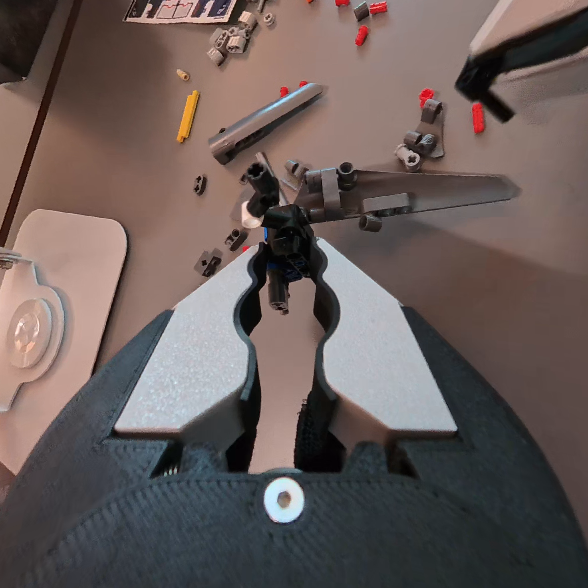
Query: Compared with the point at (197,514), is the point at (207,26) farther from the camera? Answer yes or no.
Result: yes
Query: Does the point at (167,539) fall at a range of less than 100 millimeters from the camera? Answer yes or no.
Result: yes
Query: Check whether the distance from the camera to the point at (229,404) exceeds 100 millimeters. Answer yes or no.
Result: no
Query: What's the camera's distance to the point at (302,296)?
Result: 196 millimeters
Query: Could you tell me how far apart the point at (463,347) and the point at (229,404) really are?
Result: 131 millimeters
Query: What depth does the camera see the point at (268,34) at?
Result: 233 millimeters
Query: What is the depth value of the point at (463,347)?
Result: 159 millimeters
